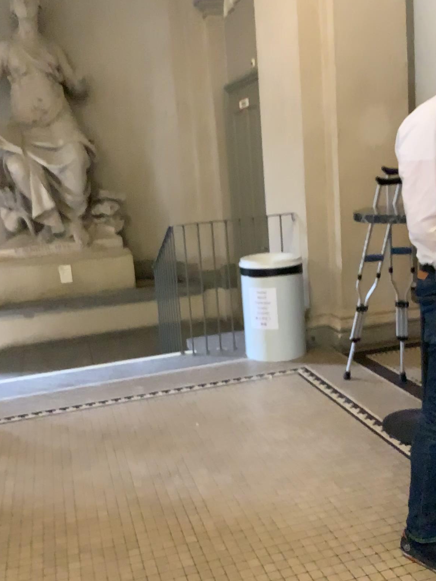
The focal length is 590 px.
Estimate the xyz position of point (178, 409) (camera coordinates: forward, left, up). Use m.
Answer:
(3.52, 0.23, -0.70)

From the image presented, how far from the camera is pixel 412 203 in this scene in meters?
1.74

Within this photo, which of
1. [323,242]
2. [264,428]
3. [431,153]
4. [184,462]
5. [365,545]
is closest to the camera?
[431,153]

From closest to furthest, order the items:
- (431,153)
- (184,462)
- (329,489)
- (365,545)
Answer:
1. (431,153)
2. (365,545)
3. (329,489)
4. (184,462)

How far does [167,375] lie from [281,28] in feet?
8.47

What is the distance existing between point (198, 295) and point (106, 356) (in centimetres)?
96

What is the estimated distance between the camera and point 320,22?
13.5 ft

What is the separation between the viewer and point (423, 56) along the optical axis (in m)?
4.22

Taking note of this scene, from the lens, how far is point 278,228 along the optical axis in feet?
14.7

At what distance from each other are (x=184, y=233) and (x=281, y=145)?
981 mm

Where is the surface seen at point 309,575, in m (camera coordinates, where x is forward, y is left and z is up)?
(2.02, -0.31, -0.96)

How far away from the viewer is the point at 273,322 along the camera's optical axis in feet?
13.7

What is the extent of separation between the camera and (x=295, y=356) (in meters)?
4.24

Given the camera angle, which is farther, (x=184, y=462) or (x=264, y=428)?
(x=264, y=428)

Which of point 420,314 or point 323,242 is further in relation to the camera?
point 323,242

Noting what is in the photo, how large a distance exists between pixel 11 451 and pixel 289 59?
10.3 ft

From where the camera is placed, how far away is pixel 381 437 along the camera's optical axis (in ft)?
9.50

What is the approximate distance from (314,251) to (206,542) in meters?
2.59

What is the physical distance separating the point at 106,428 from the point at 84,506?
78cm

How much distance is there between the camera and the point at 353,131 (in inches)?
164

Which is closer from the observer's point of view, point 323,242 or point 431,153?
point 431,153

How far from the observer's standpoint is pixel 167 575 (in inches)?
81.5

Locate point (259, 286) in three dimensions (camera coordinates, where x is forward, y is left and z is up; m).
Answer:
(4.14, -0.29, 0.02)
